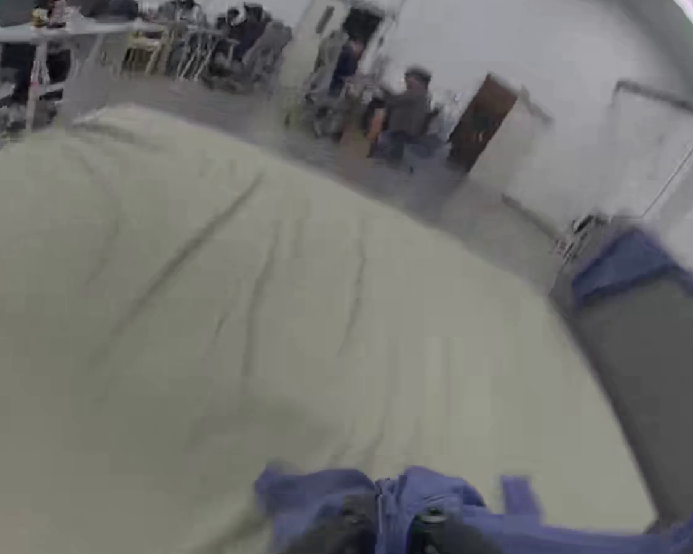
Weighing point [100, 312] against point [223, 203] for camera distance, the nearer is point [100, 312].
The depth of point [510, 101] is 595 cm.
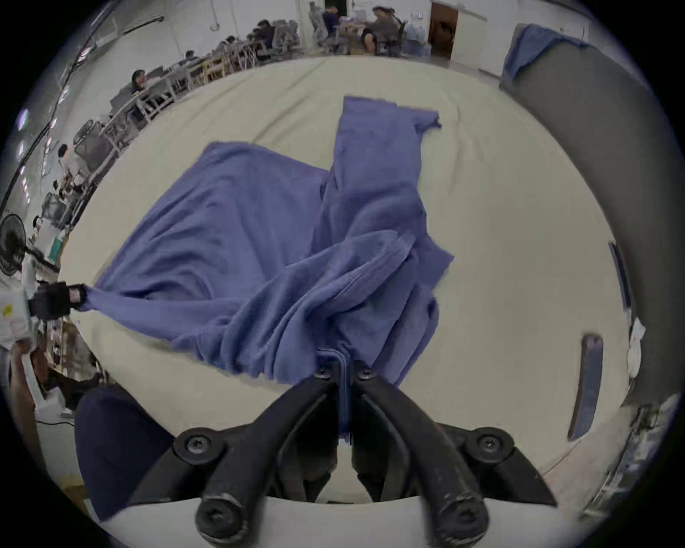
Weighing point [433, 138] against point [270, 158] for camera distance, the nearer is point [270, 158].
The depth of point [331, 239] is 15 cm.
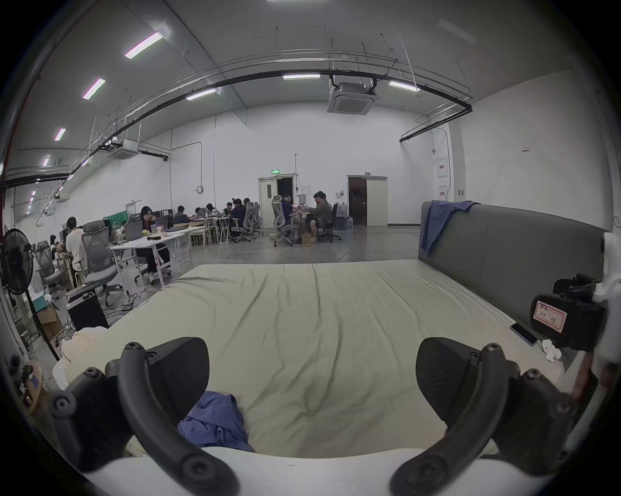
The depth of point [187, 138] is 613 cm.
